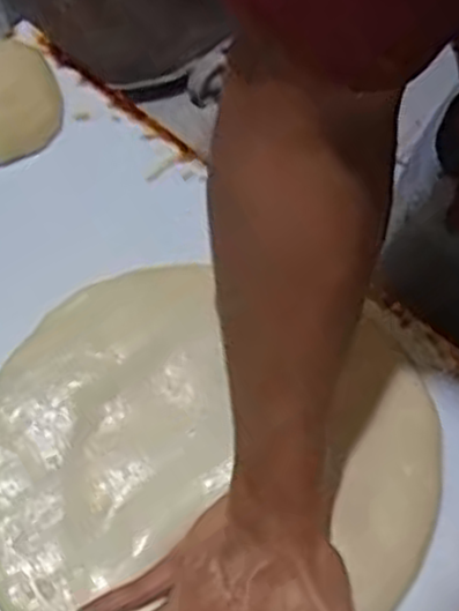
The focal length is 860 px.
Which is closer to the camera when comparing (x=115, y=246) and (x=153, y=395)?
(x=153, y=395)

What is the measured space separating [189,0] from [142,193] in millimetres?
1064

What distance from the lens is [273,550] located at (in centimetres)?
51.1

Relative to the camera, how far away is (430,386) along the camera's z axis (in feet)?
2.023

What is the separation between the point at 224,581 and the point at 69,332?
0.209 metres

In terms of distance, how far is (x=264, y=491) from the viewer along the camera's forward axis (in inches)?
19.94

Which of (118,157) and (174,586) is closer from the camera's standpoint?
(174,586)

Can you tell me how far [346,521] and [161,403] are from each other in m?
0.147

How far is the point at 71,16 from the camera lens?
1518 millimetres

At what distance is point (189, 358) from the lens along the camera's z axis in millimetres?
601

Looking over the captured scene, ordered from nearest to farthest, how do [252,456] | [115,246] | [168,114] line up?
[252,456], [115,246], [168,114]

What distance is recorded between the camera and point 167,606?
52.6cm

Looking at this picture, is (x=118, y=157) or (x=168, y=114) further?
(x=168, y=114)

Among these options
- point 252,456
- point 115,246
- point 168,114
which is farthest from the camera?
point 168,114

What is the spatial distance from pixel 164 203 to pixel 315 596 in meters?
0.337

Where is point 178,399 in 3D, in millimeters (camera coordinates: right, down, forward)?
(-35, 64, 590)

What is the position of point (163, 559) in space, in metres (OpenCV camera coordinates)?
(-0.043, 0.166, 0.549)

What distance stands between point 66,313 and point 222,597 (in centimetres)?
23.2

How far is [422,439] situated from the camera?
593 millimetres

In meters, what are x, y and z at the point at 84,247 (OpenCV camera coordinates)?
(-0.115, -0.045, 0.694)

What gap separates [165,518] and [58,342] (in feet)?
0.479

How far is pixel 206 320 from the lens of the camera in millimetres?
613

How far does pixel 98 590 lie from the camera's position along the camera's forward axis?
536 mm
